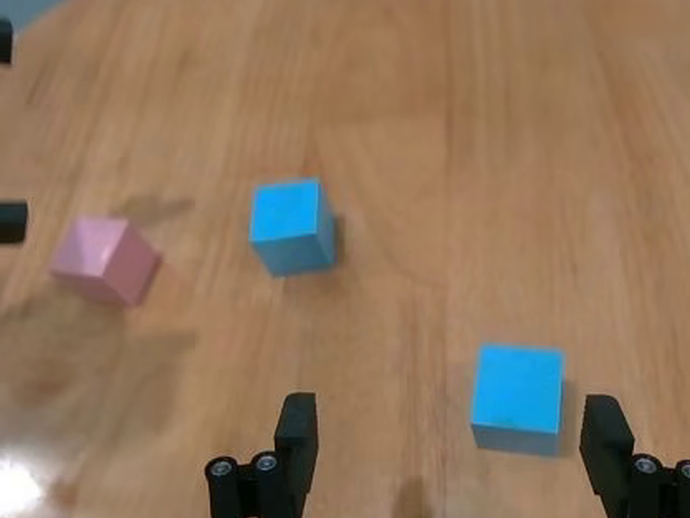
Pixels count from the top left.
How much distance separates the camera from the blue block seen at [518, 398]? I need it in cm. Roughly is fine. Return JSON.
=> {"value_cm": 22}
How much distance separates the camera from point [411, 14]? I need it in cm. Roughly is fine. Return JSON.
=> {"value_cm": 39}
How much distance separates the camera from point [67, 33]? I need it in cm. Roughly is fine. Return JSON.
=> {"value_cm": 47}
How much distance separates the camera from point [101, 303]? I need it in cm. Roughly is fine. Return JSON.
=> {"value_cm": 33}
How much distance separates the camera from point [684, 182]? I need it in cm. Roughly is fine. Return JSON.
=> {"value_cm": 28}
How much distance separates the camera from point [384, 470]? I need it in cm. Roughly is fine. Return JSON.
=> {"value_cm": 25}
